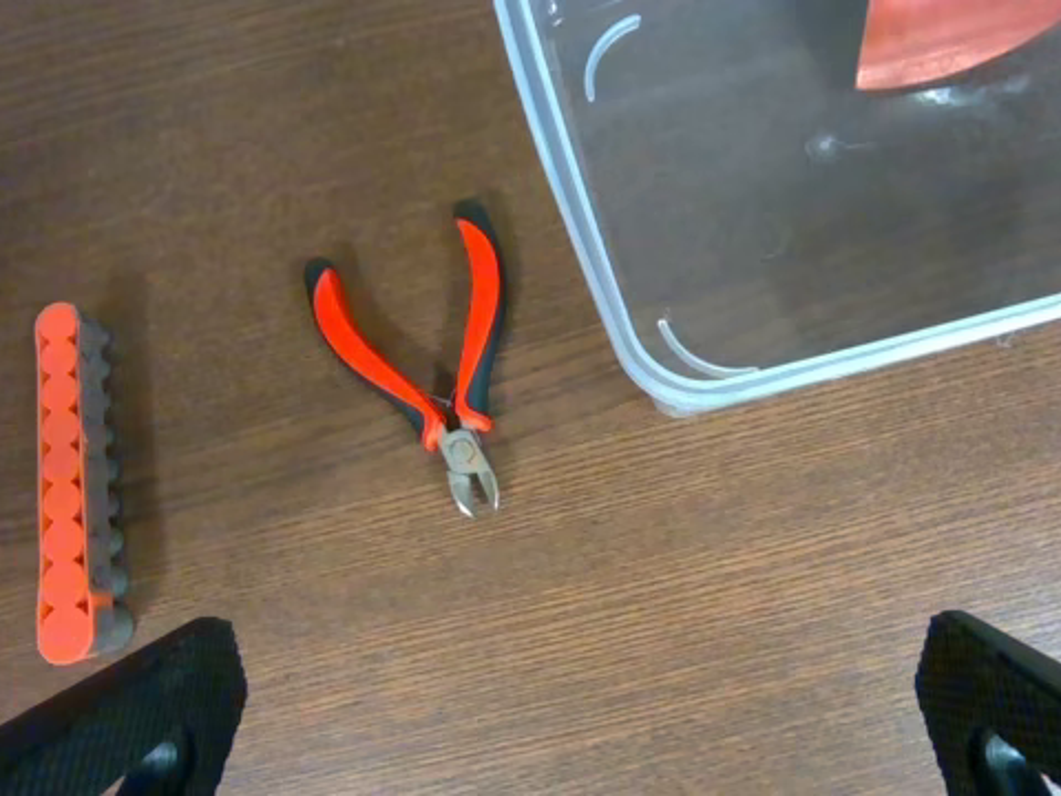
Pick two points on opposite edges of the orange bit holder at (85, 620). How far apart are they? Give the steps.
Real size ≈ 12.0 cm
Edges: (59, 303), (87, 658)
Size in the image = sqrt((87 - 59)^2 + (658 - 303)^2) = 356 px
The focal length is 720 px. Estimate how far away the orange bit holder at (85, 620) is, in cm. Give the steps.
Distance from the camera = focal length * real size / size in the image = 720 * 12.0 / 356 = 24.3 cm
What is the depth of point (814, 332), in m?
0.25
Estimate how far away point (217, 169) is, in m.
0.28
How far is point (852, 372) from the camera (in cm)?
24.5
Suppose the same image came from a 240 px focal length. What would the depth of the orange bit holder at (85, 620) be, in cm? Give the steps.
Distance from the camera = focal length * real size / size in the image = 240 * 12.0 / 356 = 8.1 cm
